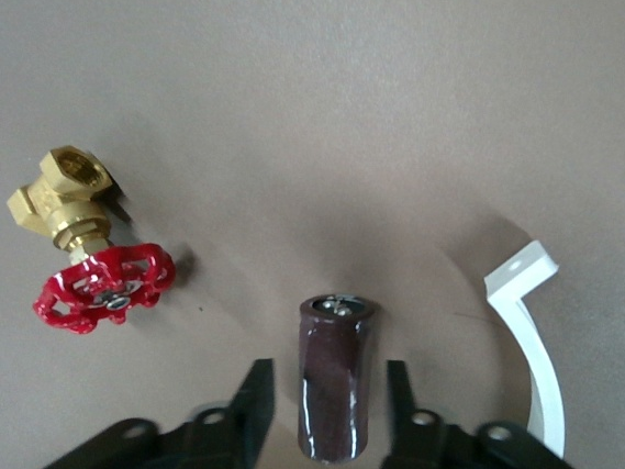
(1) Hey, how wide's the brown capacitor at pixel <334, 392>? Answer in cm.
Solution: 2.7 cm
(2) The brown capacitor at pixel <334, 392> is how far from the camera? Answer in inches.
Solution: 6.3 in
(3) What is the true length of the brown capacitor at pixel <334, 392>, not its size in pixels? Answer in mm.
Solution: 65 mm
